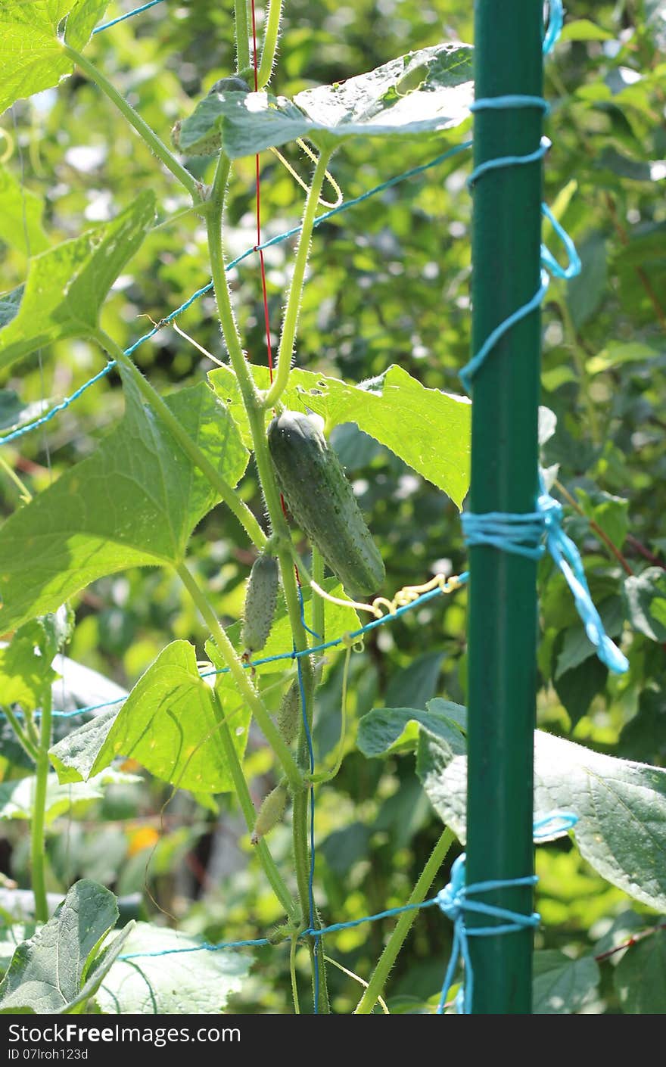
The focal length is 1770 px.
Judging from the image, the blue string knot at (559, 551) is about 3 inches long.
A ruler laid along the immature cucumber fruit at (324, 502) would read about 4 inches.
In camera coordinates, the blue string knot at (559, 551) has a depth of 30 inches.
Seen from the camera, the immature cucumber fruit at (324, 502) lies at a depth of 33 inches.
